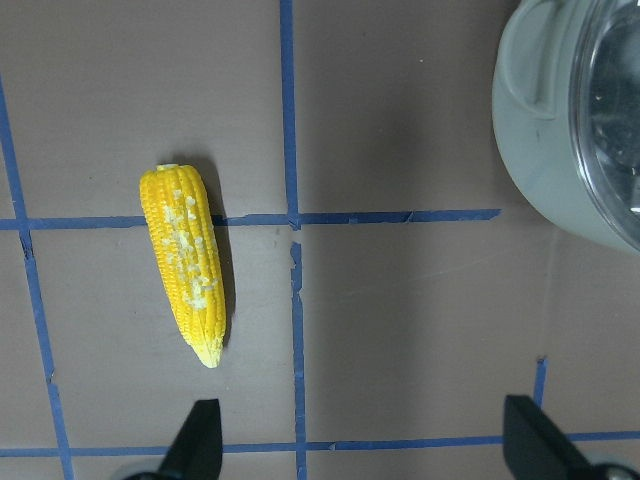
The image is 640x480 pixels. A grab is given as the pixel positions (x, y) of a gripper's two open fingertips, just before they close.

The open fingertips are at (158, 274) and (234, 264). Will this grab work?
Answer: Yes

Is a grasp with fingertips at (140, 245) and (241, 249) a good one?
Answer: Yes

